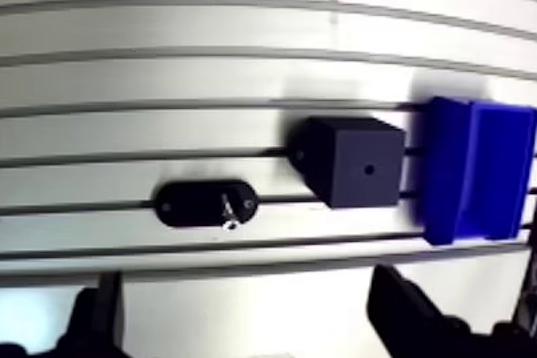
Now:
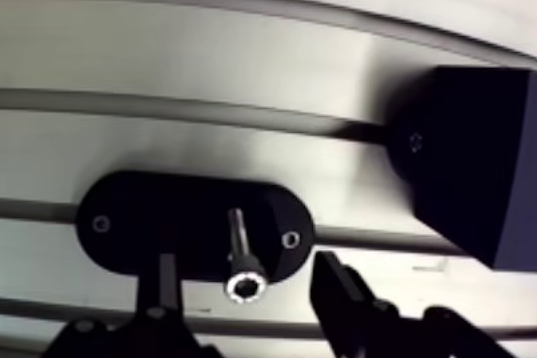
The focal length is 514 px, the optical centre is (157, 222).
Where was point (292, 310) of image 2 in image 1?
[253, 234]
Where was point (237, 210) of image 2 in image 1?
[224, 195]
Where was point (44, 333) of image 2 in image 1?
[144, 261]
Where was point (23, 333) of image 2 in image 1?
[131, 262]
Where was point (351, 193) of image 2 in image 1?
[274, 179]
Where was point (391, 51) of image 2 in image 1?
[286, 113]
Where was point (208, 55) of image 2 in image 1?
[203, 129]
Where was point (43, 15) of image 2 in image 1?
[128, 118]
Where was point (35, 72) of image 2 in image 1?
[127, 144]
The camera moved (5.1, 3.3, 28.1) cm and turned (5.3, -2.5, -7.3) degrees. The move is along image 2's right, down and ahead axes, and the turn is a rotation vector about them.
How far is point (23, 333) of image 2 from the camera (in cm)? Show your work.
Match in image 1: (131, 262)
Lens distortion: too large to triangulate
Depth by eye ~ 24.4 cm
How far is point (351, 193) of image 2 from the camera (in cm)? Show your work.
Match in image 1: (274, 179)
Lens distortion: too large to triangulate
Depth by eye ~ 22.2 cm
